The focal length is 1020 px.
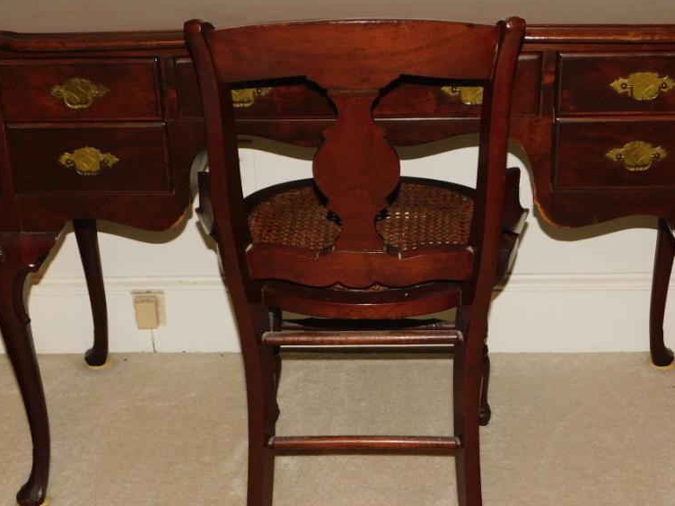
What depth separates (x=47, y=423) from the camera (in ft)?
6.71

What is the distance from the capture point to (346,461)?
2152mm

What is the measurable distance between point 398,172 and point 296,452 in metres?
0.57

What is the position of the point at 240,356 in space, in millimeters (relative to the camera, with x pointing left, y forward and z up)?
(242, 2541, -258)

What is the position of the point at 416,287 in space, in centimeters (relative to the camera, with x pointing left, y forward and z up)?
(-13, 171, -6)

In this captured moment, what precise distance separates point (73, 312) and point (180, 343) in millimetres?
277

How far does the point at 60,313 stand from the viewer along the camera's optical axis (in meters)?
2.56

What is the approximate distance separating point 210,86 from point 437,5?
47 centimetres

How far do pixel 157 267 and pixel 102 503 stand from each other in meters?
0.65

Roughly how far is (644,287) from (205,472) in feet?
3.74

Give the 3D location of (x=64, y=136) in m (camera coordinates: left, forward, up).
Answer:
(0.47, 1.76, 0.20)

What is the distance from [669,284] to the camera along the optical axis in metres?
2.44

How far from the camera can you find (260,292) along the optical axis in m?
1.72

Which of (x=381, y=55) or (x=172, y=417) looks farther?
(x=172, y=417)

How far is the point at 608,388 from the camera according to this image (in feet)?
7.79

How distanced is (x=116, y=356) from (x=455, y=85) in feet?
4.16

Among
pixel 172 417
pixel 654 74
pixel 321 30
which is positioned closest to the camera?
pixel 321 30

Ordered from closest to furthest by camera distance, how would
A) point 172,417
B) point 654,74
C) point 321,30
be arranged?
point 321,30, point 654,74, point 172,417

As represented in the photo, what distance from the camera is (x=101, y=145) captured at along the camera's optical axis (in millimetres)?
1759

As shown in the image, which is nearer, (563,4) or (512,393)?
(563,4)

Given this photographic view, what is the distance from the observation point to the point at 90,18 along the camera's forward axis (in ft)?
5.73

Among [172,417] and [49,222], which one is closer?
[49,222]

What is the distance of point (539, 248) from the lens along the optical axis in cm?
244
